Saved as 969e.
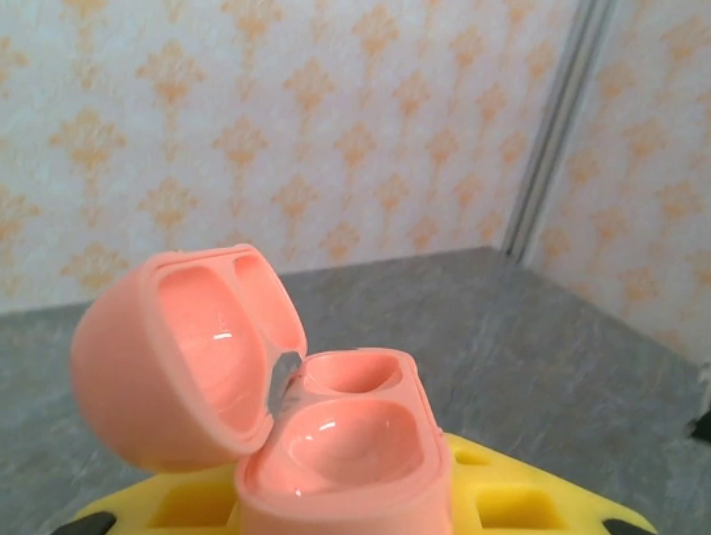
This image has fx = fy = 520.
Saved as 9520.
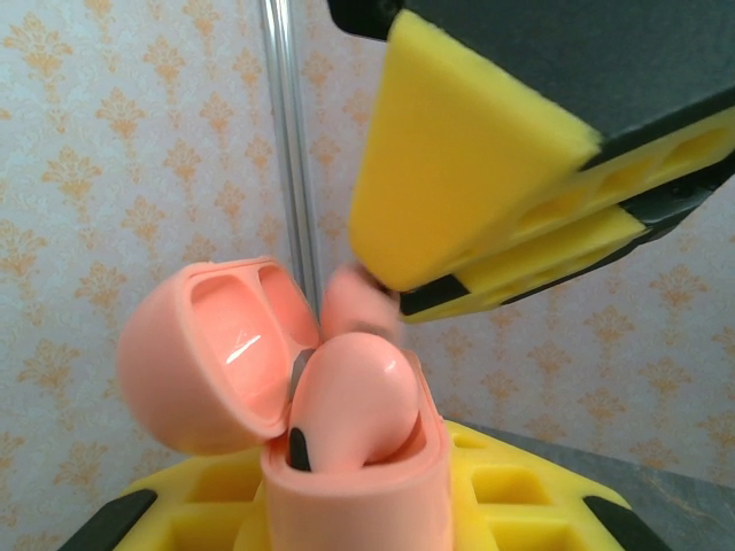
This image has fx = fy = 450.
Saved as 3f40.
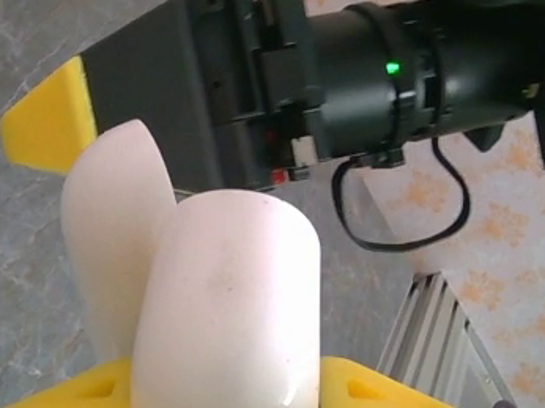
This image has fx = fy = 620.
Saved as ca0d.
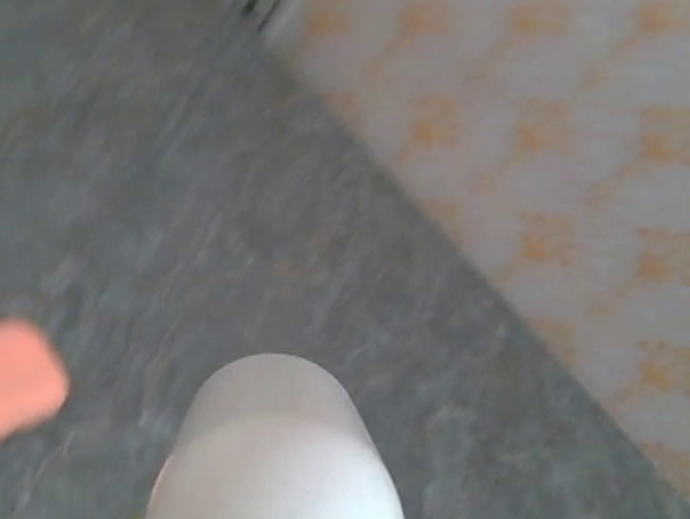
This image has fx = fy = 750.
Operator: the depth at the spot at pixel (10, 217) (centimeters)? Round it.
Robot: About 35 cm
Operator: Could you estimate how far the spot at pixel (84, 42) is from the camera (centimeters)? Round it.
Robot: About 49 cm
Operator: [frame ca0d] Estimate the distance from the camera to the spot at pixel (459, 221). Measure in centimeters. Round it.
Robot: About 69 cm
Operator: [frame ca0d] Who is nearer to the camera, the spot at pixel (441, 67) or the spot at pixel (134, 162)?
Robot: The spot at pixel (134, 162)
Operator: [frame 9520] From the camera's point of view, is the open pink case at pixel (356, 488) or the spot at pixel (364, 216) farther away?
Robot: The spot at pixel (364, 216)
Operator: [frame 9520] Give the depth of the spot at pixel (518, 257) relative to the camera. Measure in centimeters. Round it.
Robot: About 10 cm
